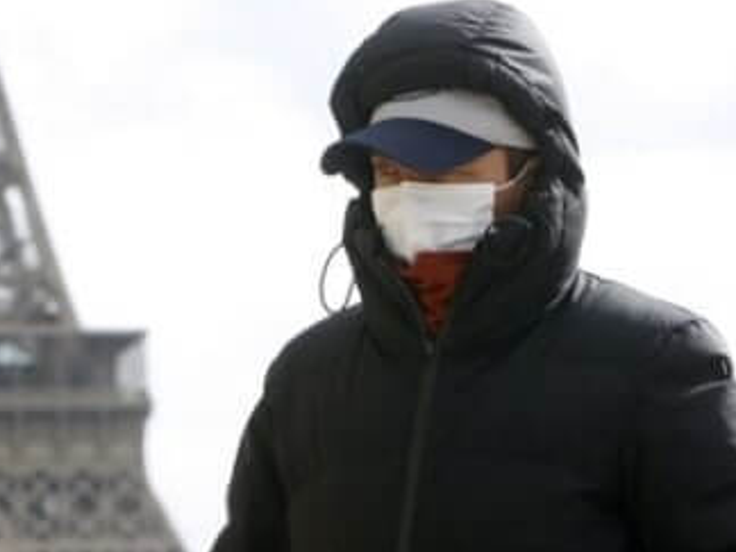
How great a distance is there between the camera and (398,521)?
18.2 ft

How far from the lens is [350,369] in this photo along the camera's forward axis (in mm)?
5763

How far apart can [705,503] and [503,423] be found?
0.93ft

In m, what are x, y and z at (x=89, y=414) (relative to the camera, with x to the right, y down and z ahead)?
(-3.58, 1.78, 54.37)

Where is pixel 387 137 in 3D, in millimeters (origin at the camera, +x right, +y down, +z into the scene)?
(25, -182, 5578)

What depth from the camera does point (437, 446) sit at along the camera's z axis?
18.2 feet

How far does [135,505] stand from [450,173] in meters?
48.0

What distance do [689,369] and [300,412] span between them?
1.92 feet

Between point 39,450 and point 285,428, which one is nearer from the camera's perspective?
point 285,428

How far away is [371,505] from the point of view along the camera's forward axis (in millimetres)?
5602

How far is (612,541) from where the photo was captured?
218 inches

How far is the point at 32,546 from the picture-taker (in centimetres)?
5347

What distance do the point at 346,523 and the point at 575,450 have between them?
33 centimetres

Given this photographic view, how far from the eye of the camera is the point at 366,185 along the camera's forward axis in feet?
18.9

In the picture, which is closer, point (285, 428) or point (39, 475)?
point (285, 428)

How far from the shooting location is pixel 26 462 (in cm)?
5423

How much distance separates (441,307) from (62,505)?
4832 cm

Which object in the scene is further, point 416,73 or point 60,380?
point 60,380

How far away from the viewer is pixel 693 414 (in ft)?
18.0

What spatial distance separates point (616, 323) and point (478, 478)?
0.91 feet

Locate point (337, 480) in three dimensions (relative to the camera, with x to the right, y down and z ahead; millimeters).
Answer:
(-41, 273, 5667)
